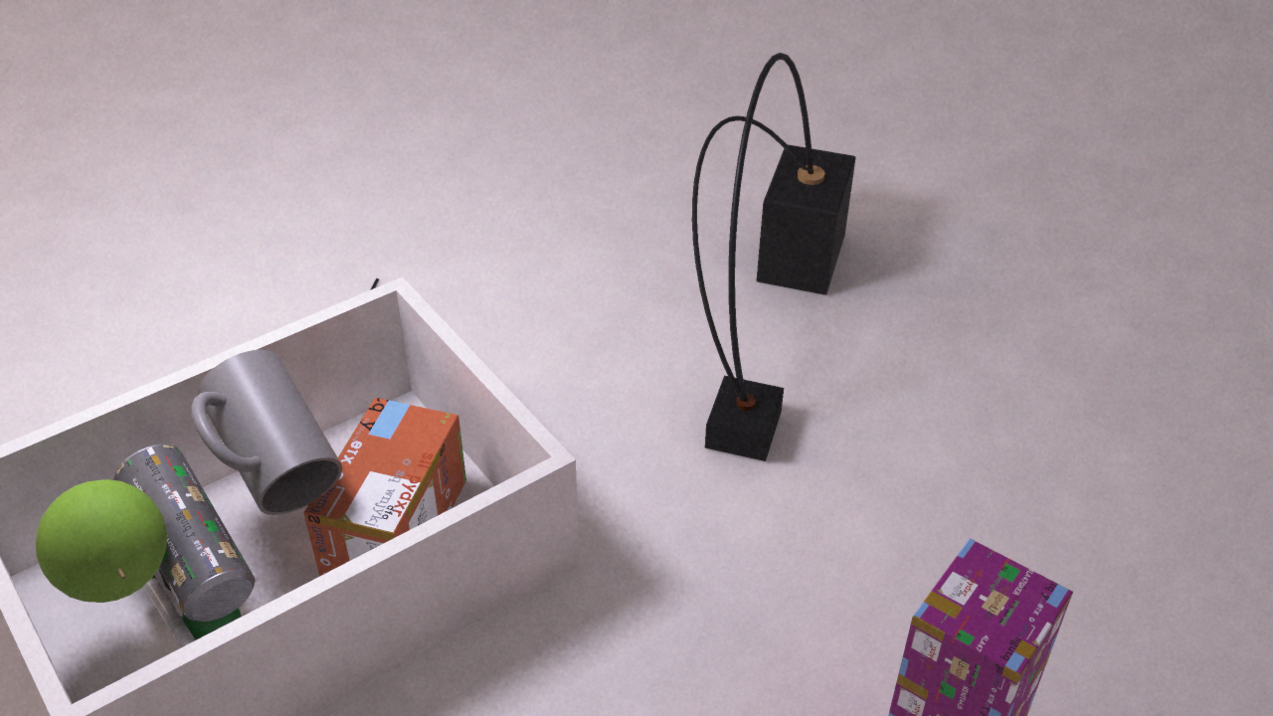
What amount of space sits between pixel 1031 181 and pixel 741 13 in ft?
1.545

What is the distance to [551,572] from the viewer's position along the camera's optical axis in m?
1.038

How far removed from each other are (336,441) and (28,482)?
0.814ft

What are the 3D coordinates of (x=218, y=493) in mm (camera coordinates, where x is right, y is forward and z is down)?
(-346, 1102, 112)

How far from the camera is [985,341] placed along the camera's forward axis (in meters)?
1.251

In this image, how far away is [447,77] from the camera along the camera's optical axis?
5.223 feet

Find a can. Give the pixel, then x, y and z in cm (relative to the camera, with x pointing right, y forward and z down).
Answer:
(191, 535), at (-31.5, 94.2, 12.6)

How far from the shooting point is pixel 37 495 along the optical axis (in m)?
1.010

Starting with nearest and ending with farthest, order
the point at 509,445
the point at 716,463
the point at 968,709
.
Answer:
the point at 968,709 → the point at 509,445 → the point at 716,463

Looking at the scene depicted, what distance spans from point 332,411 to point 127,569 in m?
0.284

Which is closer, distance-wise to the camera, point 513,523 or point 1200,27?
point 513,523

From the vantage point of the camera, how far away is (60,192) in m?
1.415

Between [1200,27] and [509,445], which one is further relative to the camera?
[1200,27]

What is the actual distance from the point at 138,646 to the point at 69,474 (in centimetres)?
14.3

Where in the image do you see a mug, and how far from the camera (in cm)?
(265,432), 94.7 cm

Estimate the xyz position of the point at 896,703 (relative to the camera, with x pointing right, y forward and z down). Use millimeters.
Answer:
(162, 830, 215)

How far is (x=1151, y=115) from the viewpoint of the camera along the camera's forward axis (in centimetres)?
153.9

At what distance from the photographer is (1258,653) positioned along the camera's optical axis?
0.996 metres

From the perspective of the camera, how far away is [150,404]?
102.6 cm
